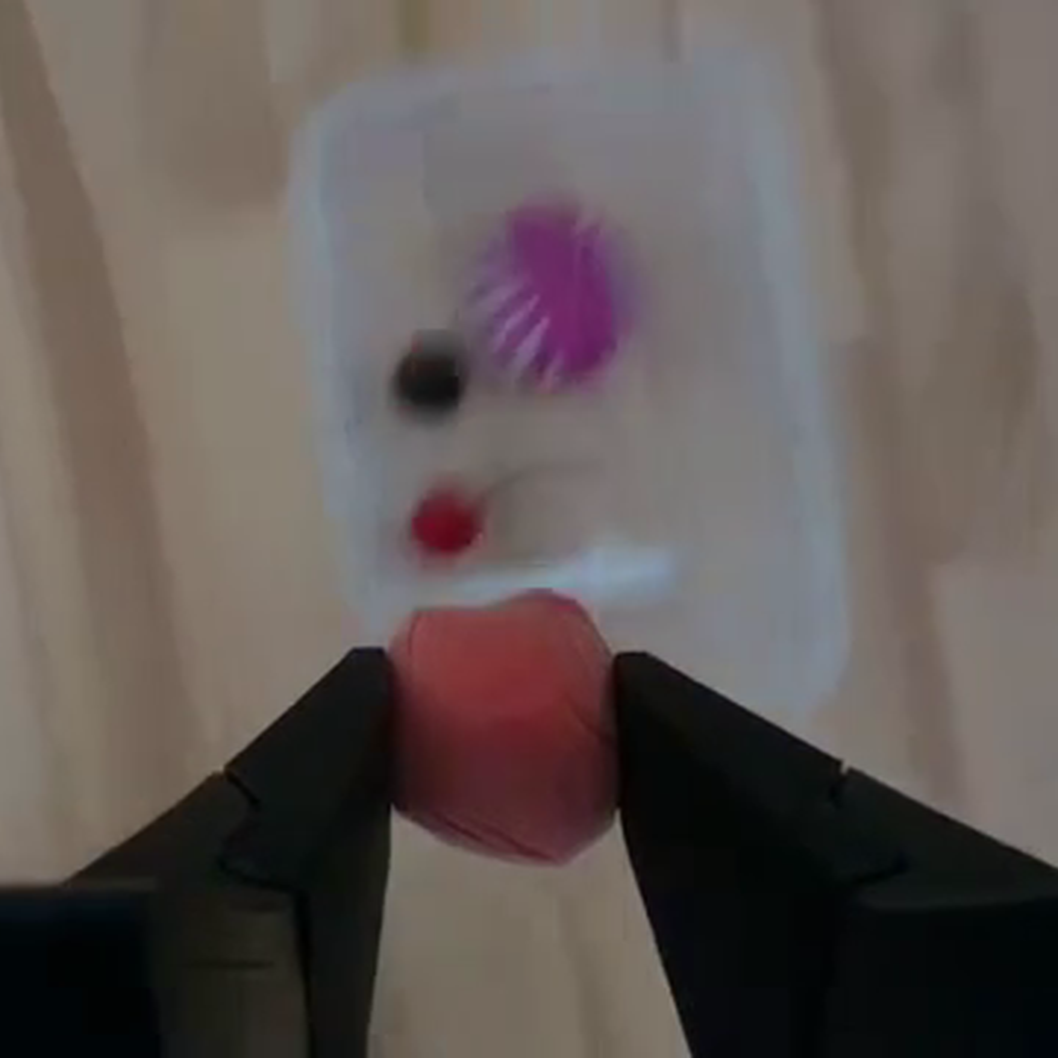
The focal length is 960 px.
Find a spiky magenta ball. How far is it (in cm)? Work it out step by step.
Position in the image: (545, 289)
Edges: (474, 296), (624, 296)
Span in the image = 624 - 474 = 150 px
Physical span ≈ 4.4 cm
Distance from the camera = focal length * physical span / span in the image = 960 * 4.4 / 150 = 28.2 cm
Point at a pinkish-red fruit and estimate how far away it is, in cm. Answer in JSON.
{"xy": [498, 721], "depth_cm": 9.9}
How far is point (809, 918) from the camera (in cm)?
6.1
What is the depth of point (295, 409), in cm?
32.2
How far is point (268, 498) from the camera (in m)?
0.32
